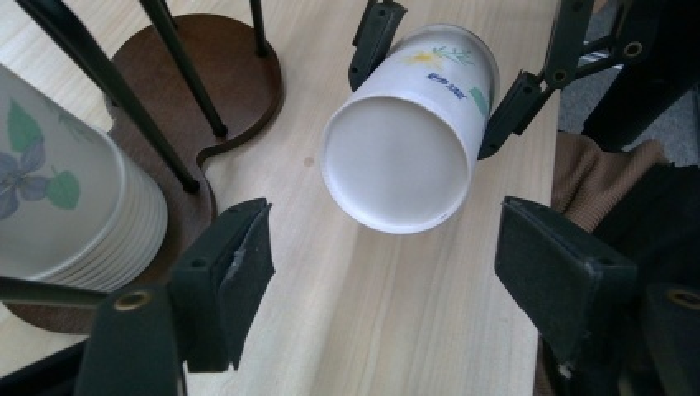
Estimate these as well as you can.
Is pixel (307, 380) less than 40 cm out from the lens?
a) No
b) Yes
b

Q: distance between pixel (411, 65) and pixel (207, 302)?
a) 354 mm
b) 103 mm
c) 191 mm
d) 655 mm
b

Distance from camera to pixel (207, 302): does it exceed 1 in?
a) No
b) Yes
b

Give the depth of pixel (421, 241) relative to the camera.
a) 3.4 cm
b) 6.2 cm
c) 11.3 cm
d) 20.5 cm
d

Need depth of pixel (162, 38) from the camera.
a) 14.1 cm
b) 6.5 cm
a

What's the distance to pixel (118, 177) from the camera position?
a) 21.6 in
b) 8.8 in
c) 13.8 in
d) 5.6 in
d

